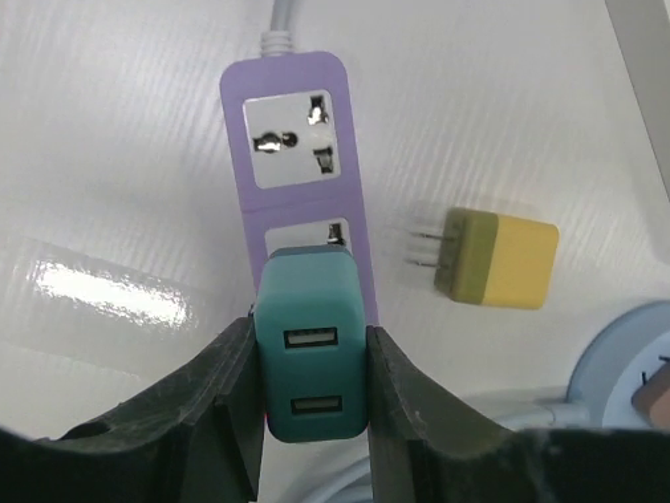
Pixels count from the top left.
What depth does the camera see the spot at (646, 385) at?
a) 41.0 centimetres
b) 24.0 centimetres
b) 24.0 centimetres
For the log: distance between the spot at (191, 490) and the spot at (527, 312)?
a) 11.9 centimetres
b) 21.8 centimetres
b) 21.8 centimetres
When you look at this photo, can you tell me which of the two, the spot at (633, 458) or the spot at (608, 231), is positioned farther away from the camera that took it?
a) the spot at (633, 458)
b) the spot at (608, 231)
b) the spot at (608, 231)
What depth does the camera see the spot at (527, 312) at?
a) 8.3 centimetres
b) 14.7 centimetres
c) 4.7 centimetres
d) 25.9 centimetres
d) 25.9 centimetres
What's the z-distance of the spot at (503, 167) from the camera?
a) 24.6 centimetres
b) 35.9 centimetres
a) 24.6 centimetres
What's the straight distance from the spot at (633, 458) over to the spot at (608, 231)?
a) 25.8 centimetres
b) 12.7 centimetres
a) 25.8 centimetres
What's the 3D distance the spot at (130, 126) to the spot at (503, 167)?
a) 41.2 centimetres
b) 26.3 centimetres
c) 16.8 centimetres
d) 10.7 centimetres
c) 16.8 centimetres
